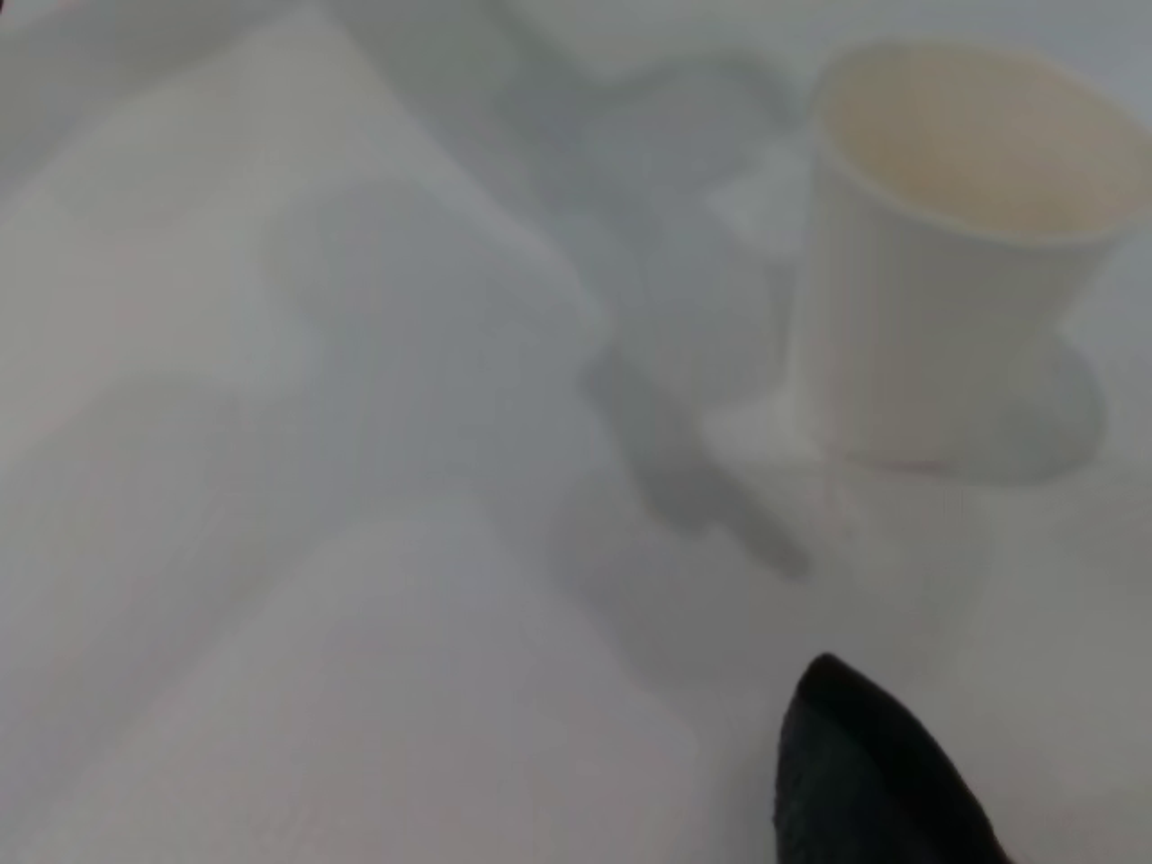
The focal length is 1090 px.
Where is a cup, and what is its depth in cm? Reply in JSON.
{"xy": [945, 252], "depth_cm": 21.6}
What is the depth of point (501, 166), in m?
0.340
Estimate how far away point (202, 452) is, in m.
0.263
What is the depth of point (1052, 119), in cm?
24.3
